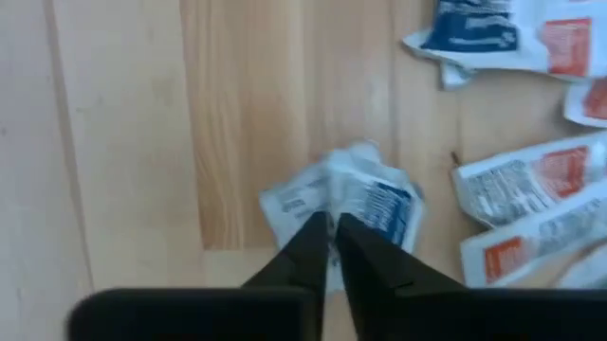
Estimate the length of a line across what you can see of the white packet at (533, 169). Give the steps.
Physical span: about 2.6 cm
Endpoints: (526, 147), (546, 209)
Apparent span = sqrt((546 - 526)^2 + (209 - 147)^2) = 65 px
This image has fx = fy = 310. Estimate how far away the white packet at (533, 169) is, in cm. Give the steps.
Distance from the camera = focal length * physical span / apparent span = 310 * 2.6 / 65 = 12.4 cm
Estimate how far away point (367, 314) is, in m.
0.073
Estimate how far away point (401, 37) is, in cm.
11.7
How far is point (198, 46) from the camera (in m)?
0.113
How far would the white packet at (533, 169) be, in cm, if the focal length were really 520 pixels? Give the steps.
Distance from the camera = focal length * physical span / apparent span = 520 * 2.6 / 65 = 20.8 cm
